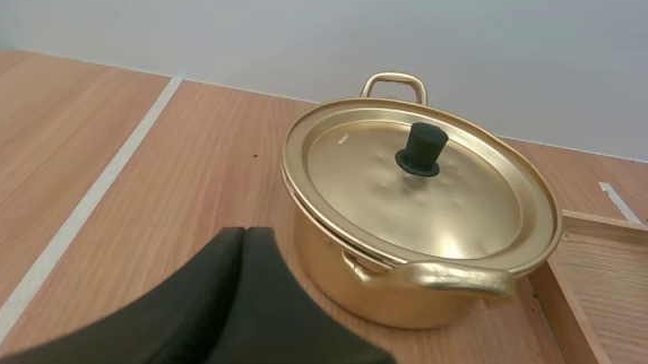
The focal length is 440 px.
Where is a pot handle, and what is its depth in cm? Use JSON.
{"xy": [425, 275], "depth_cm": 20.1}
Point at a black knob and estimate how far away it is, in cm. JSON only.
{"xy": [428, 139], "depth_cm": 25.6}
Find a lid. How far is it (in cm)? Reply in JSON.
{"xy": [448, 196], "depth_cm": 25.1}
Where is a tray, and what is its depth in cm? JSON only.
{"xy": [592, 288], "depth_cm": 29.9}
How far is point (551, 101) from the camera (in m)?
0.46
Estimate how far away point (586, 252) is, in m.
0.33
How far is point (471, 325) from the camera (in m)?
0.27
